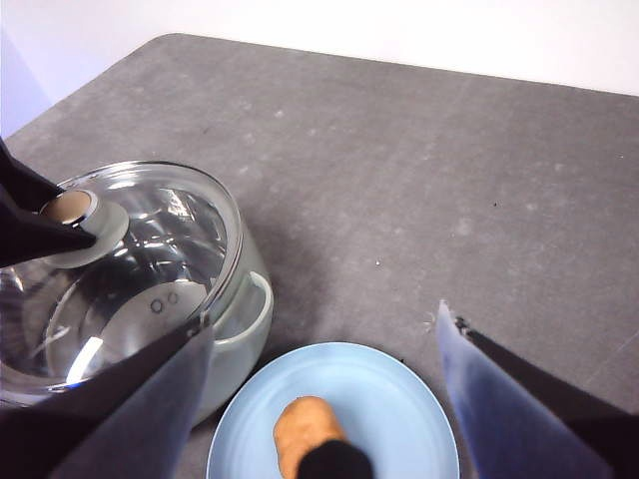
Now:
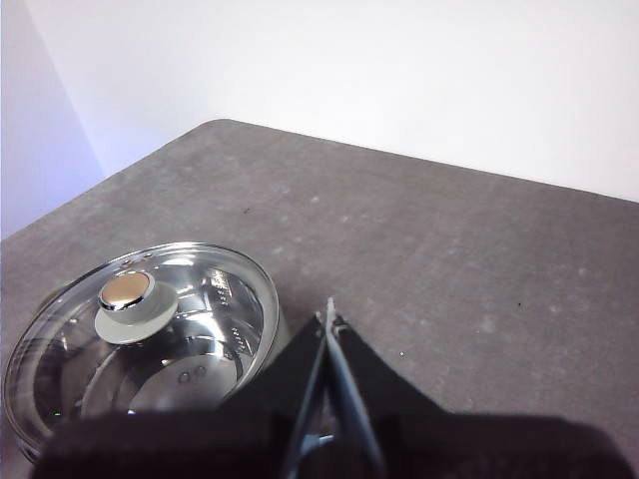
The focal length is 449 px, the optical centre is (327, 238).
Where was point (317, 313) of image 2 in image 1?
[288, 231]
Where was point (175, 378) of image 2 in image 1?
[145, 307]
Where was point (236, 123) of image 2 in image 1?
[187, 37]
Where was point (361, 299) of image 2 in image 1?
[334, 213]
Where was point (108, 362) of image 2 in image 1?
[69, 295]
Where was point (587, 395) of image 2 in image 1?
[564, 287]
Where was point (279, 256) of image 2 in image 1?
[245, 176]
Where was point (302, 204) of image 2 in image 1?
[265, 119]
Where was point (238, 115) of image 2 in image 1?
[188, 27]
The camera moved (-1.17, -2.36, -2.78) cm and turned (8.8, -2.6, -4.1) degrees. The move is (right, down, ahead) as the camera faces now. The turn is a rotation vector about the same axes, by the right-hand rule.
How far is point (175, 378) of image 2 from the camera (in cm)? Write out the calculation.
Match in image 1: (145, 307)
Lens distortion: small
Without the rotation = (145, 307) rotated by (-8.8, 2.6, 4.1) degrees = (156, 365)
Disparity in x = 156 - 175 = -19 px
Pixels from centre = 156 - 327 = -171 px
Depth = (focal length · move right - pixels from centre · move ahead) / disparity = (449 · (-1.17) - (-171) · (-2.78)) / (-19) = (-525.33 - 475.38) / (-19) = -1000.71 / (-19) = 52.7 cm
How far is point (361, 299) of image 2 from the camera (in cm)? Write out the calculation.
Match in image 1: (334, 213)
Lens distortion: small
Without the rotation = (334, 213) rotated by (-8.8, 2.6, 4.1) degrees = (354, 283)
Disparity in y = 283 - 299 = -16 px
Pixels from centre = 283 - 238 = 45 px
Depth = (focal length · move down - pixels from centre · move ahead) / disparity = (449 · (-2.36) - 45 · (-2.78)) / (-16) = (-1059.64 - (-125.1)) / (-16) = -934.54 / (-16) = 58.4 cm
